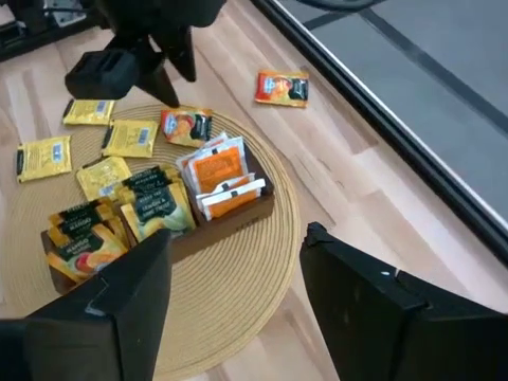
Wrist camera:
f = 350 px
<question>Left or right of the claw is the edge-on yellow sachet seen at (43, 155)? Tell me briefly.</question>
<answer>Looks like left.</answer>
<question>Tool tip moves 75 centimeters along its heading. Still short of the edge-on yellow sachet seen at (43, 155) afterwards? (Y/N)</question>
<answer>N.</answer>
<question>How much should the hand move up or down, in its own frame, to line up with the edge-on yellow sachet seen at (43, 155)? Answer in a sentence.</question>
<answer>It's 7.1 centimeters down.</answer>
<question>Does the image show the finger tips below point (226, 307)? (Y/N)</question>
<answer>N.</answer>
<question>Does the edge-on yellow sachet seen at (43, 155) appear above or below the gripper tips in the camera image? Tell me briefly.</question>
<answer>In the camera image, the edge-on yellow sachet seen at (43, 155) is above the gripper tips.</answer>
